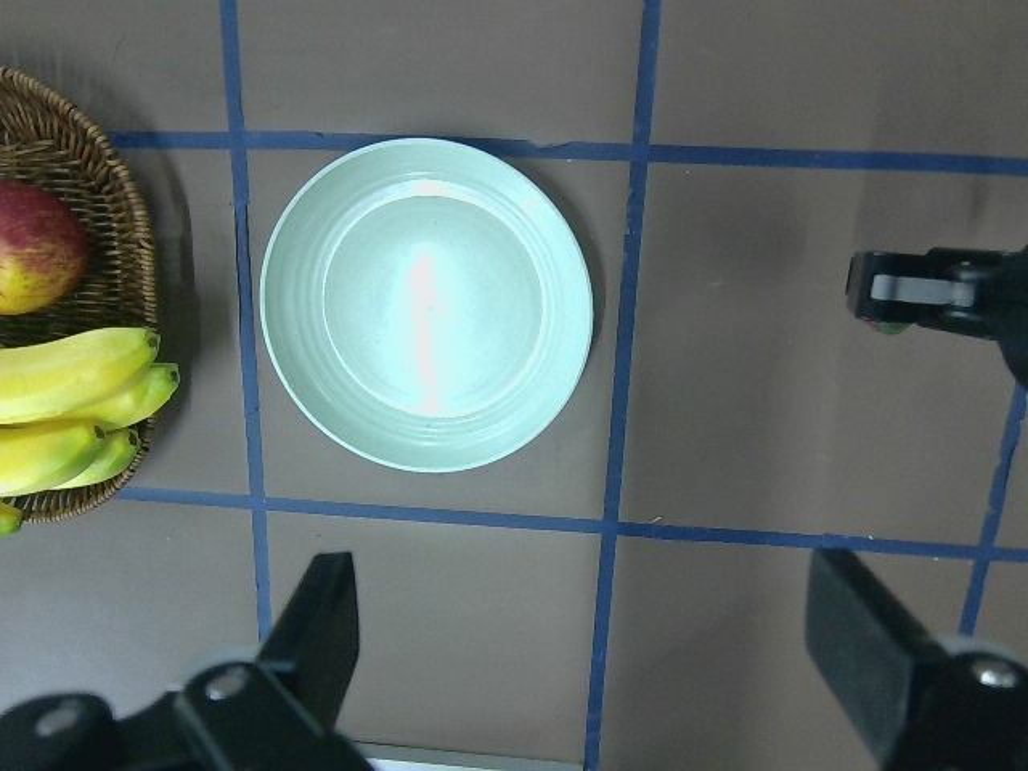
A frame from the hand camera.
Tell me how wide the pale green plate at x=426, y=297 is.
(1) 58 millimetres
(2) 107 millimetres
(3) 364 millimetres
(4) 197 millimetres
(4)
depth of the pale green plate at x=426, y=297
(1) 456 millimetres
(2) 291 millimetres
(1)
